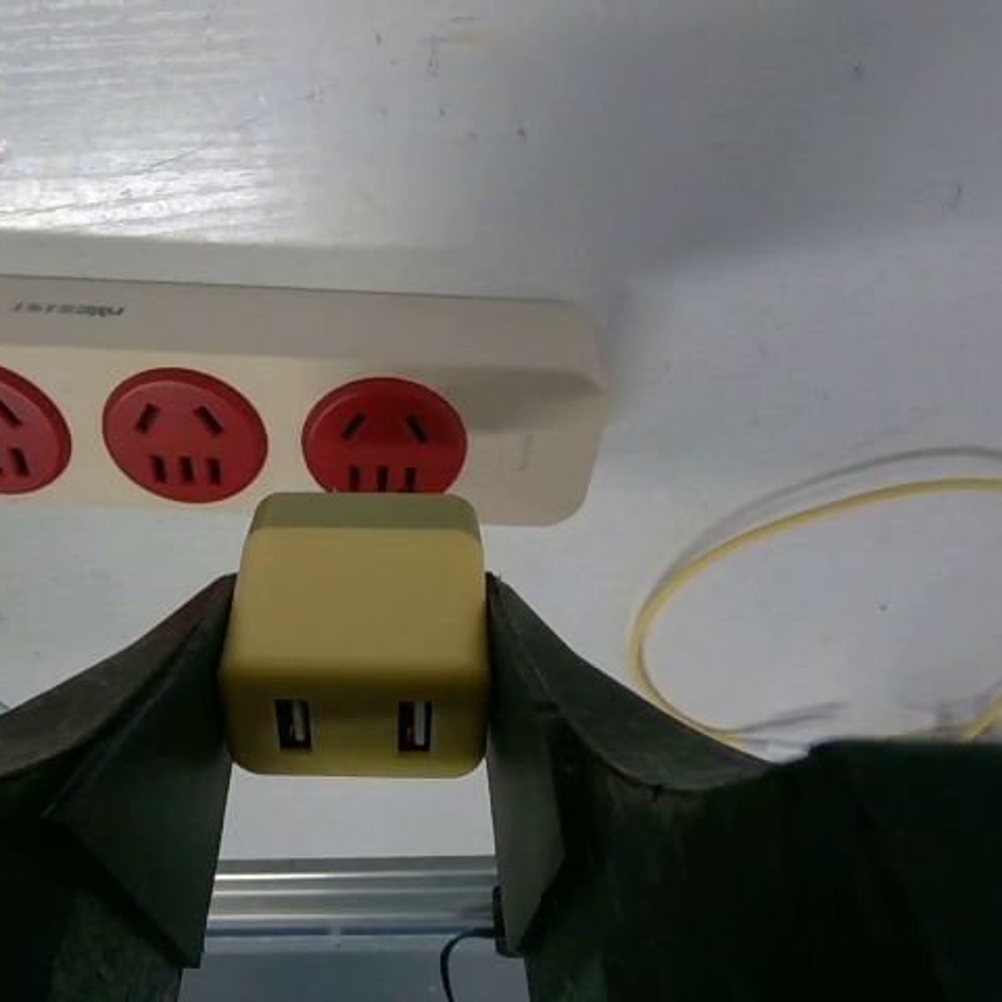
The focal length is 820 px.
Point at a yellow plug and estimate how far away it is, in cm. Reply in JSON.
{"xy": [358, 658], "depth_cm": 11.9}
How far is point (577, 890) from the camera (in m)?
0.065
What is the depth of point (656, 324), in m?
0.192
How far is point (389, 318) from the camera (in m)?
0.182
